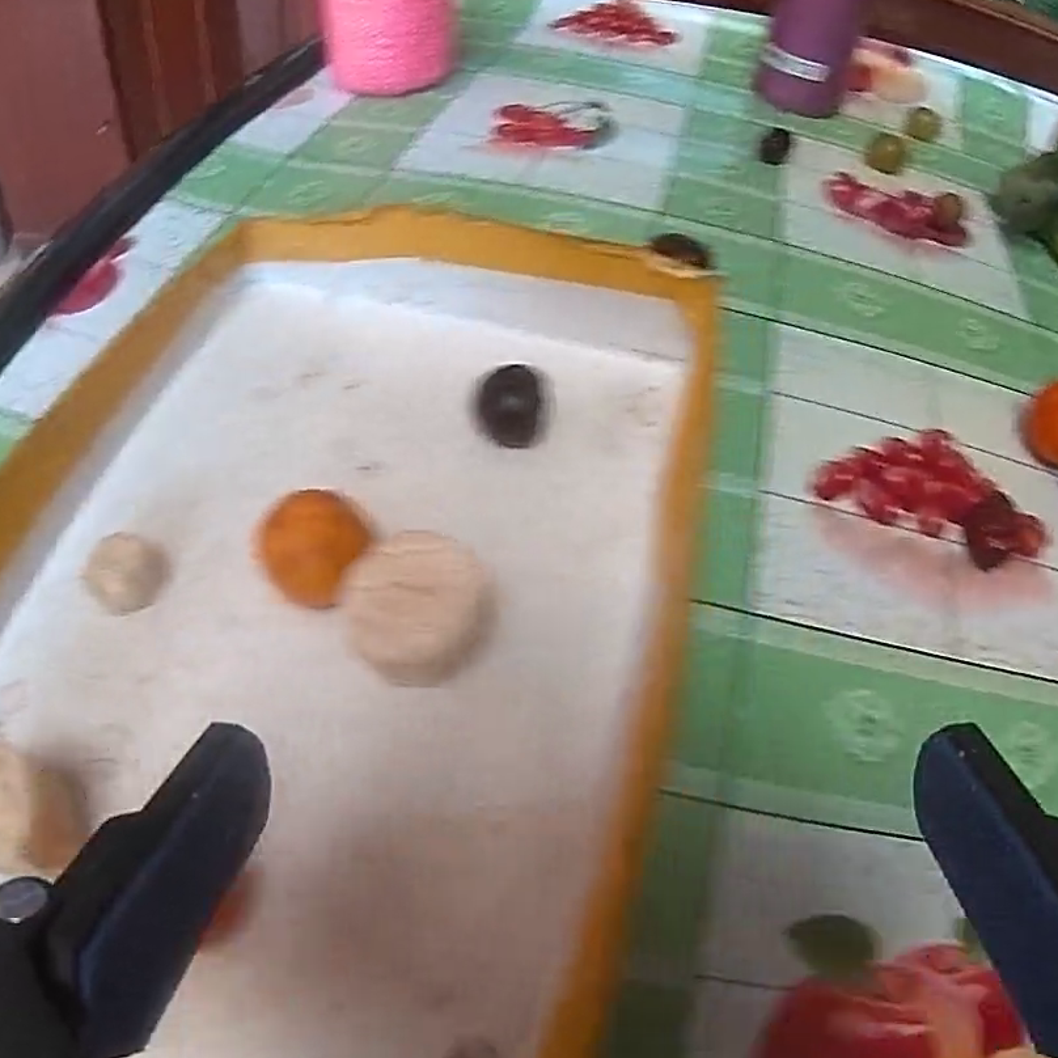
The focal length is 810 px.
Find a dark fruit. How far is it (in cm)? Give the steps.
Pixel: (507, 401)
Edges: (510, 363), (510, 448)
Size in pixels = 448 - 363 = 85 px
Real size ≈ 2.7 cm
Depth = focal length × real size / size in pixels = 810 × 2.7 / 85 = 25.7 cm
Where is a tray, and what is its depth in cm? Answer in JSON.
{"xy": [694, 437], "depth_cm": 21.8}
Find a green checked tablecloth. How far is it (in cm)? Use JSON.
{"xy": [864, 726], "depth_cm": 21.1}
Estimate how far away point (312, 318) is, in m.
0.288
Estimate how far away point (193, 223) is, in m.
0.326
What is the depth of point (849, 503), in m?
0.261
